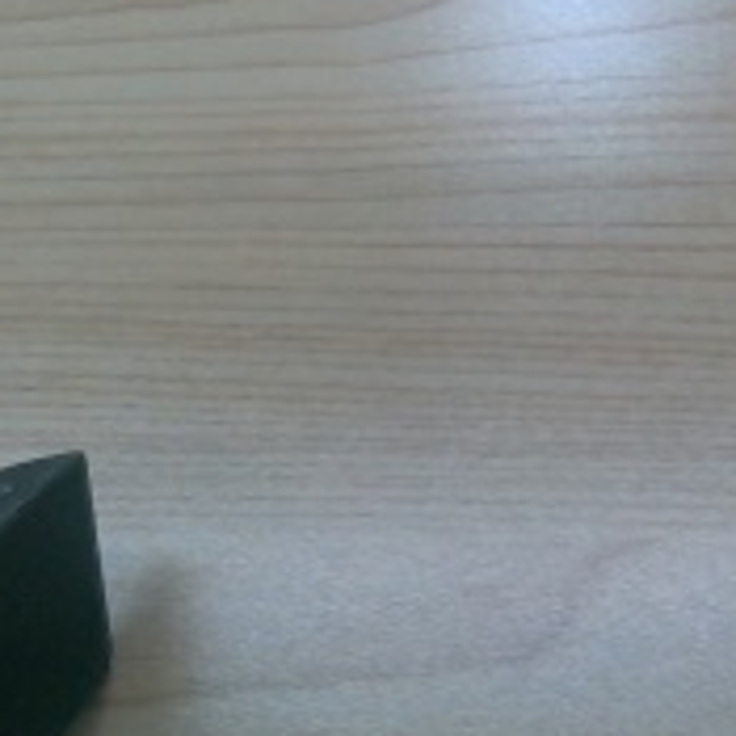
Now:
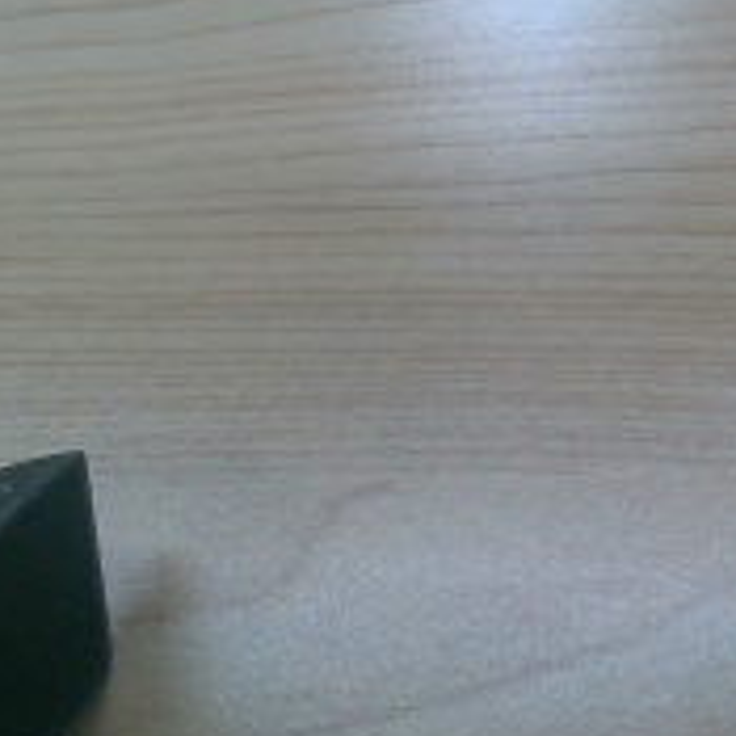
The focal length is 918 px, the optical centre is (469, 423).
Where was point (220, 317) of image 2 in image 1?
[459, 356]
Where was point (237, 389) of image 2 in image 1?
[483, 432]
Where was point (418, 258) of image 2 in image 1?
[657, 302]
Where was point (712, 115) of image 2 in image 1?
out of view
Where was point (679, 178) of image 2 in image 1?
out of view
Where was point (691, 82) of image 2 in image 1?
out of view
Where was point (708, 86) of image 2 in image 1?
out of view
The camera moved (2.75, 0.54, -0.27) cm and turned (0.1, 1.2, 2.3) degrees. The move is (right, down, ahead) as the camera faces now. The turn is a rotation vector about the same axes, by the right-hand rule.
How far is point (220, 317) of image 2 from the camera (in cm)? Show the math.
Match in image 1: (459, 356)
Lens distortion: small
Without the rotation = (459, 356) rotated by (-0.1, -1.2, -2.3) degrees = (437, 358)
Parallax in x = 437 - 220 = 217 px
Pixels from centre = 437 - 469 = -32 px
Depth = (focal length * move right - pixels from centre * move ahead) / parallax = (918 * 2.75 - (-32) * (-0.27)) / 217 = (2524.5 - 8.64) / 217 = 2515.86 / 217 = 11.6 cm
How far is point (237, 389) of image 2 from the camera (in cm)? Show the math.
Match in image 1: (483, 432)
Lens distortion: small
Without the rotation = (483, 432) rotated by (-0.1, -1.2, -2.3) degrees = (464, 433)
Parallax in x = 464 - 237 = 227 px
Pixels from centre = 464 - 469 = -5 px
Depth = (focal length * move right - pixels from centre * move ahead) / parallax = (918 * 2.75 - (-5) * (-0.27)) / 227 = (2524.5 - 1.35) / 227 = 2523.15 / 227 = 11.1 cm
